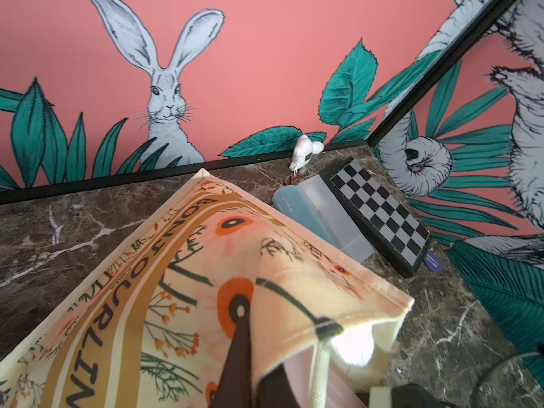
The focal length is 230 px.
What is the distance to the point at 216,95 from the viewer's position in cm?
41.1

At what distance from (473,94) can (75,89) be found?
32.42 inches

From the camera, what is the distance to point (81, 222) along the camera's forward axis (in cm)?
36.9

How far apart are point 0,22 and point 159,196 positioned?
11.34 inches

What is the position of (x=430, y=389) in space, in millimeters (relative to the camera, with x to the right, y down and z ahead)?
(291, 320, 459)

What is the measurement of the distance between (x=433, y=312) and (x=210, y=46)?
668mm

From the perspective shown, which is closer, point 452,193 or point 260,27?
point 260,27

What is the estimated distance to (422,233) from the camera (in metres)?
0.616

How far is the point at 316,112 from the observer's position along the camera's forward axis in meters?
0.585

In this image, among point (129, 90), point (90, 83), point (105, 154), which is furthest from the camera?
point (105, 154)

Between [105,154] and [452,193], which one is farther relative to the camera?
[452,193]

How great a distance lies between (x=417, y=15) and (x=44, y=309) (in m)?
0.809

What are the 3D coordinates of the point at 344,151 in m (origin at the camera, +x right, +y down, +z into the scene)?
(0.215, -0.150, 0.713)

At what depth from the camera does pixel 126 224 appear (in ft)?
1.291

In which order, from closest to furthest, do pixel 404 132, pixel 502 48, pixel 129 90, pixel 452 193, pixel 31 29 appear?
pixel 31 29
pixel 129 90
pixel 502 48
pixel 452 193
pixel 404 132

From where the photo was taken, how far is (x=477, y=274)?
0.665m

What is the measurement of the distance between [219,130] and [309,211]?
261 mm

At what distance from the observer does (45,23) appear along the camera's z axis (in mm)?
231

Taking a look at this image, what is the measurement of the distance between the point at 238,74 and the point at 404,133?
1.905 feet

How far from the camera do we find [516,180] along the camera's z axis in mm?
563

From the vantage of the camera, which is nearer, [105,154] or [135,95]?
[135,95]

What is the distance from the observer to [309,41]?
411 millimetres

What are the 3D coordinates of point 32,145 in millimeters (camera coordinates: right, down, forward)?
(-378, -87, 325)
